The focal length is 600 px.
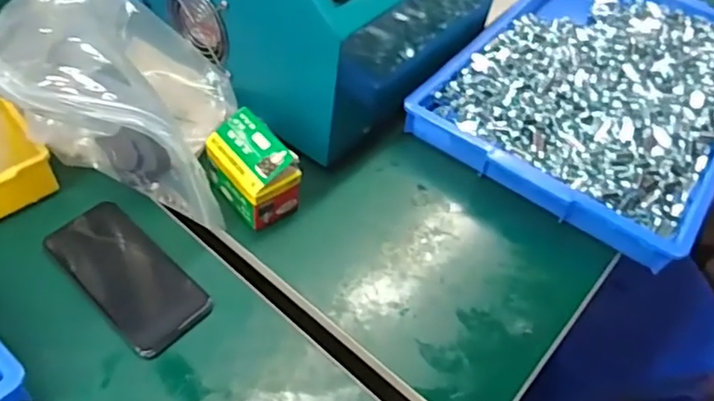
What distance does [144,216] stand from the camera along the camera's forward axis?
547 millimetres

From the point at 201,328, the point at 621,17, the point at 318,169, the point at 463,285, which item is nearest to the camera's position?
the point at 201,328

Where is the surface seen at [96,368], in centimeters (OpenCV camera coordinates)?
(-20.2, 13.0, 45.0)

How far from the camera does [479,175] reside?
24.59 inches

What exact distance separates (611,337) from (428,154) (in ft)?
1.56

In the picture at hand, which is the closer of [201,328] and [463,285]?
[201,328]

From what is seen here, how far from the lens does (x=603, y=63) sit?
2.329ft

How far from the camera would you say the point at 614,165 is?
60.2cm

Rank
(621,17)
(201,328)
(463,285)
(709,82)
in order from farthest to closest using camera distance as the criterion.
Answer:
(621,17) > (709,82) > (463,285) > (201,328)

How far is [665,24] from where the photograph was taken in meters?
0.77

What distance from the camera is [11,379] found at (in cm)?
39.5

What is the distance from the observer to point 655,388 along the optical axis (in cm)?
91.0

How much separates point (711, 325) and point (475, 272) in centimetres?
52.3

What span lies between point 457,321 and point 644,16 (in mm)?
514

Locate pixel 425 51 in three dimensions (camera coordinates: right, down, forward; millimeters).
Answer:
(75, -167, 682)

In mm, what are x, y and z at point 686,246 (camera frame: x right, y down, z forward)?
(285, 40, 545)

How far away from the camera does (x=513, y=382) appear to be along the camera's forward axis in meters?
0.49

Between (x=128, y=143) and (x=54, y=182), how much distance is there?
0.09 meters

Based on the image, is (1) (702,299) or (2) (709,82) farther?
(1) (702,299)

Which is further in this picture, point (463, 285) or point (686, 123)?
point (686, 123)

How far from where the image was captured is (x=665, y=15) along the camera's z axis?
784mm

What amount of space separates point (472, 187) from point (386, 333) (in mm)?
196

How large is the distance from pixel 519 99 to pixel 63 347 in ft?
1.62
